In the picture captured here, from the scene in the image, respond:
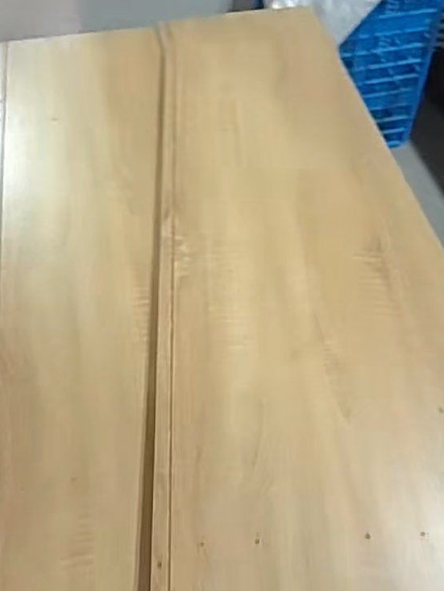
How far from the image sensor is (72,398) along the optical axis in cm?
83.7

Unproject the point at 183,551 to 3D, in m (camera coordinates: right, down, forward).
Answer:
(-0.043, 0.288, 0.678)

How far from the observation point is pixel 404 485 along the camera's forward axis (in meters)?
0.724

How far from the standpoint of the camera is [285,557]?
0.674 m

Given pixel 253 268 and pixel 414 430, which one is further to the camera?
pixel 253 268

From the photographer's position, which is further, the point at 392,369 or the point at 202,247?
the point at 202,247

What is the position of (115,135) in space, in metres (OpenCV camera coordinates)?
(-0.202, -0.303, 1.178)

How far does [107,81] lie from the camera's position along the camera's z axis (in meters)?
1.272

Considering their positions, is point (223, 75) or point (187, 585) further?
point (223, 75)

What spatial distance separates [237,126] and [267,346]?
0.482 meters

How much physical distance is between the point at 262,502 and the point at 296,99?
0.786 m

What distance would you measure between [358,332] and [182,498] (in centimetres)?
33.6

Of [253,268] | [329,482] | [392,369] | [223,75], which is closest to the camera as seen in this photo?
[329,482]

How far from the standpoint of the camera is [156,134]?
1162 mm

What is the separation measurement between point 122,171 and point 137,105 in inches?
7.35

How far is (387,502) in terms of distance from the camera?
0.712 metres

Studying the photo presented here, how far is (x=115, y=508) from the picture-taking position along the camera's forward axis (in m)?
0.746

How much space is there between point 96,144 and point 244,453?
68.9cm

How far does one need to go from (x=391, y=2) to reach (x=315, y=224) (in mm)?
1037

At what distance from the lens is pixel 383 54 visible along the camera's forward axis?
5.994 feet

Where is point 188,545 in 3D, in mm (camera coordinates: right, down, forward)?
(-38, 284, 682)

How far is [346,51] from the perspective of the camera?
5.859 ft

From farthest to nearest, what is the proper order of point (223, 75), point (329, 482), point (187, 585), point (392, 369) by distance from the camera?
point (223, 75)
point (392, 369)
point (329, 482)
point (187, 585)
